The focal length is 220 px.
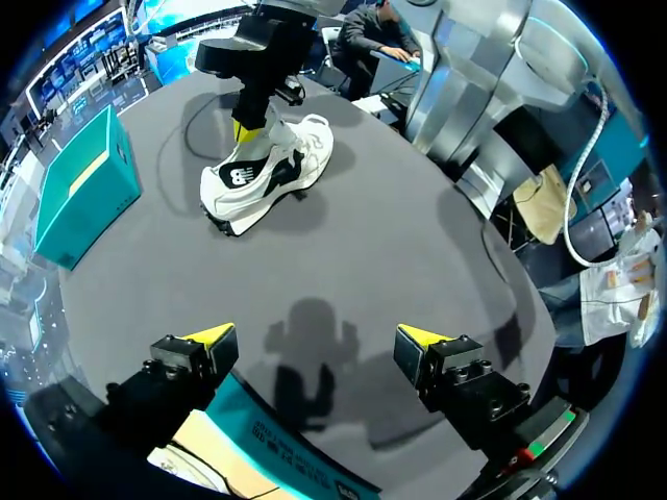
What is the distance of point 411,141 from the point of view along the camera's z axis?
0.807 m

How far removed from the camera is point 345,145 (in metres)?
0.461

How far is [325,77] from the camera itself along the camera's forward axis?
1610mm

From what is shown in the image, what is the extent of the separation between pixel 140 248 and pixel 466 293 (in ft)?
2.102

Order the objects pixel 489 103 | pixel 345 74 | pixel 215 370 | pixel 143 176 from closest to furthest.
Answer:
pixel 215 370 → pixel 143 176 → pixel 489 103 → pixel 345 74

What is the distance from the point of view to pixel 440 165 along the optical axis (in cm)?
79.8

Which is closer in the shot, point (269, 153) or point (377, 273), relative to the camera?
point (269, 153)

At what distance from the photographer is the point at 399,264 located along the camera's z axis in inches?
14.52

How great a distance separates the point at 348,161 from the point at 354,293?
0.896ft

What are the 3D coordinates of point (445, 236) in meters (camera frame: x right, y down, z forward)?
(0.242, -0.025, 0.404)

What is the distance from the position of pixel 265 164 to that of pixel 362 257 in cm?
21.9

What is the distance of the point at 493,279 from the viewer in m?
0.385

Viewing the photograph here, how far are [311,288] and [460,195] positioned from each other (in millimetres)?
416

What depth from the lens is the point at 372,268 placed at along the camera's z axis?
0.360 m

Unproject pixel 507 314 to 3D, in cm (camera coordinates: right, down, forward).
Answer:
(40.8, 14.7, 36.0)

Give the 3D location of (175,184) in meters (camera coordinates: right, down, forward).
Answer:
(-0.319, -0.136, 0.371)

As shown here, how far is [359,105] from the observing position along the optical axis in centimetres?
88.5

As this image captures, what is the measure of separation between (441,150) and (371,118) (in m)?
0.393

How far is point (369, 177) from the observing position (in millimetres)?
432

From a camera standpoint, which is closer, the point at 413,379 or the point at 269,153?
the point at 413,379

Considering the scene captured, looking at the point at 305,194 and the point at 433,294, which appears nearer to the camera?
the point at 433,294

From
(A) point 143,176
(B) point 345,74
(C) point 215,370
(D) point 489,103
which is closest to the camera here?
(C) point 215,370

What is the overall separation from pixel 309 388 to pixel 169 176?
0.496m
